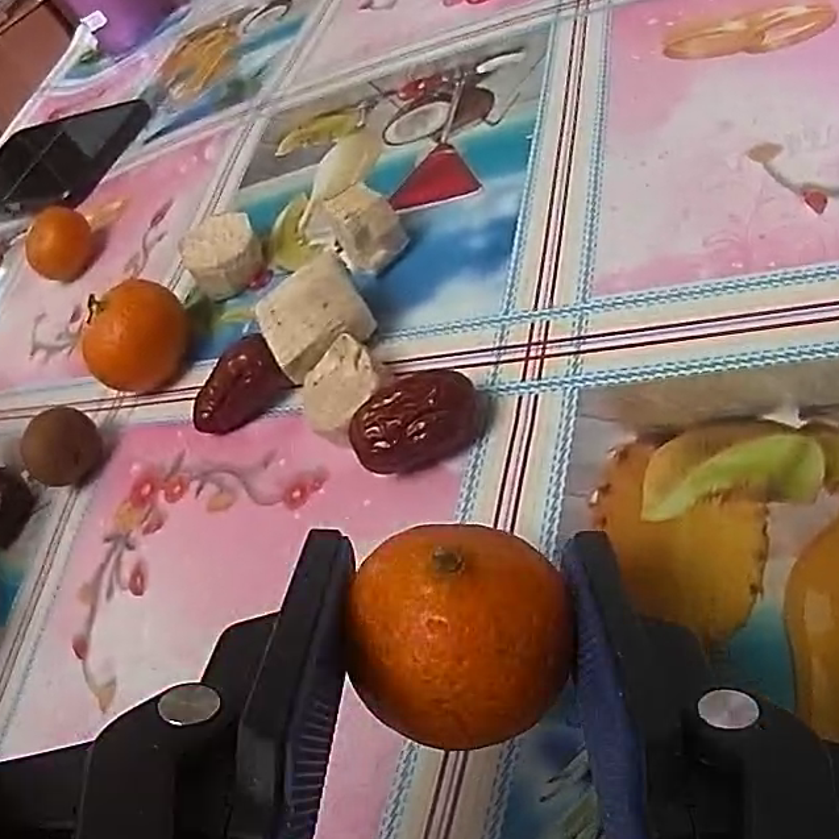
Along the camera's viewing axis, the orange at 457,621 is 9.6 cm out.
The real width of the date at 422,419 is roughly 1.9 cm.
